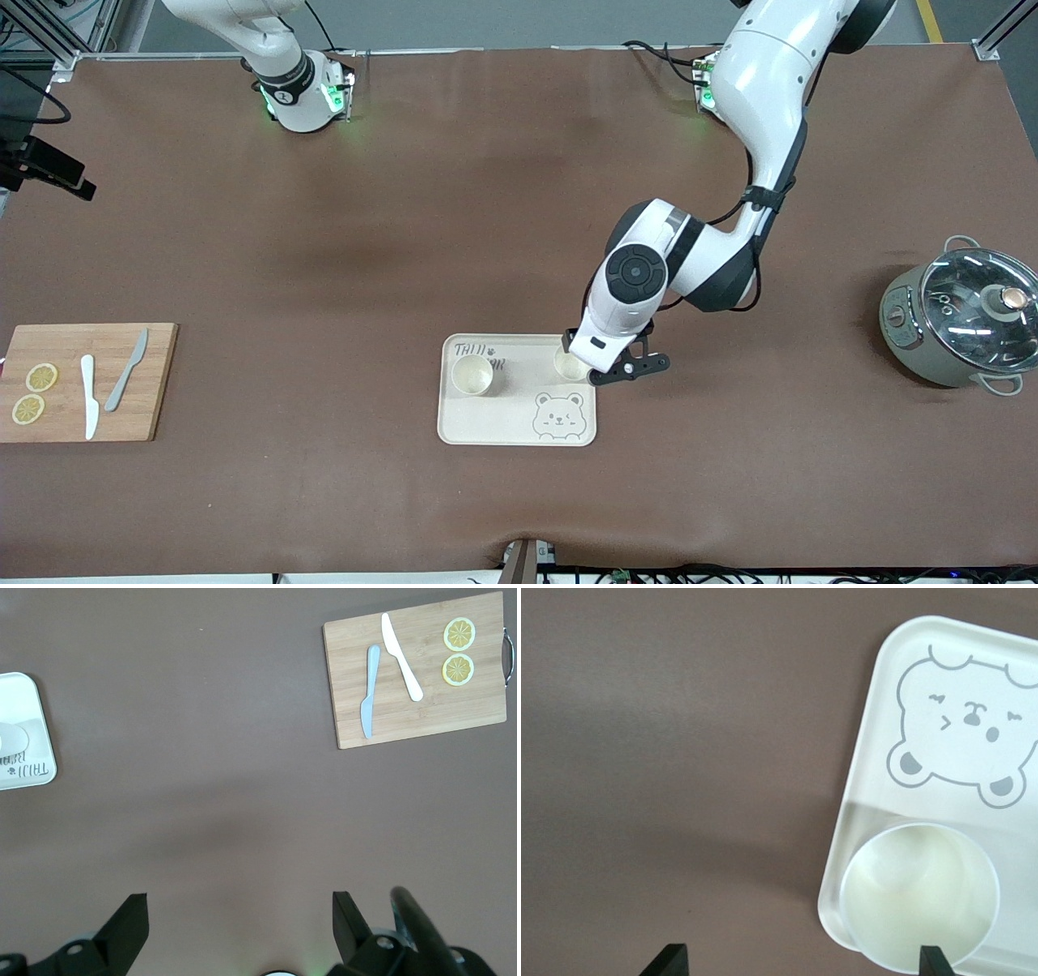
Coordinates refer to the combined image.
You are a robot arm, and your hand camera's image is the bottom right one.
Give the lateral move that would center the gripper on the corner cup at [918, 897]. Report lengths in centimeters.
Right: 7 cm
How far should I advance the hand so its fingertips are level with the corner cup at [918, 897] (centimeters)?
10 cm
